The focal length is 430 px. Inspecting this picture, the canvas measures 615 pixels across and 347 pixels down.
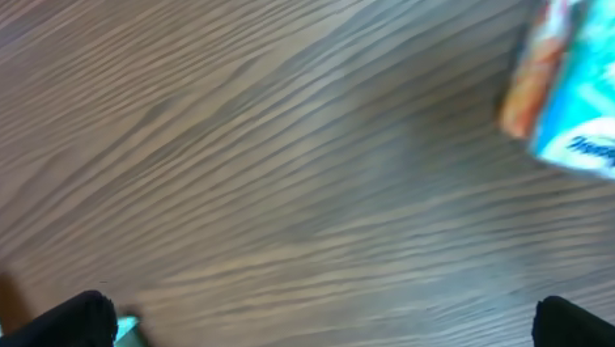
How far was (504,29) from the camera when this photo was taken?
216 millimetres

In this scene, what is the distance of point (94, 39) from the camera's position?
28.9 cm

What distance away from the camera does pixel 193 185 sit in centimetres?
30.2

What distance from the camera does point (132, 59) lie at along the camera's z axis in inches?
11.24

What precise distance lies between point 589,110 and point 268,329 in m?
0.255

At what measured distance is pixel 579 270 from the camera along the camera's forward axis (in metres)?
0.243

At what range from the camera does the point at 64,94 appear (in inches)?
12.18

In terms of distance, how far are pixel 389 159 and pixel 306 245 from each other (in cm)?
8.4

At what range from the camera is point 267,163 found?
280 millimetres

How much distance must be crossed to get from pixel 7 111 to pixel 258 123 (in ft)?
0.666

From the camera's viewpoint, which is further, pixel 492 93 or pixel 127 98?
pixel 127 98

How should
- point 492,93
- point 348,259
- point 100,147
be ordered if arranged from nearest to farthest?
point 492,93 < point 348,259 < point 100,147

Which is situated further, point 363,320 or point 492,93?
point 363,320

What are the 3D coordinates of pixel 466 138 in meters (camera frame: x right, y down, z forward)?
(0.092, -0.020, 0.239)

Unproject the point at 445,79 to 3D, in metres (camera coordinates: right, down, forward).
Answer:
(0.078, -0.053, 0.233)

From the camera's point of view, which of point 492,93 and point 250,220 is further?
point 250,220

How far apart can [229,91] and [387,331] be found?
0.195 metres

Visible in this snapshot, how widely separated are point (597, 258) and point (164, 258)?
293 millimetres

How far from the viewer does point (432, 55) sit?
23.1 cm

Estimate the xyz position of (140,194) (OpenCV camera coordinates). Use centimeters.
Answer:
(-12.1, 1.5, 31.7)

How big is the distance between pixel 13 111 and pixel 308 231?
0.787ft

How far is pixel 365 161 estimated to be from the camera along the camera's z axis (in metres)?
0.261

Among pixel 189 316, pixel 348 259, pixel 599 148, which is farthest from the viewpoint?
pixel 189 316
